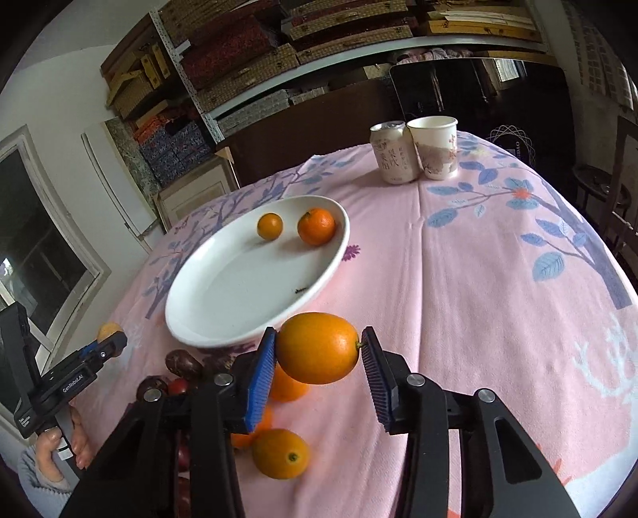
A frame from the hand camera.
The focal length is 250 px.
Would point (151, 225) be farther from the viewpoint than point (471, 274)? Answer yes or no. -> Yes.
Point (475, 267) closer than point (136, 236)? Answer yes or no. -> Yes.
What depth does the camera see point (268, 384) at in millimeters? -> Approx. 90 millimetres.
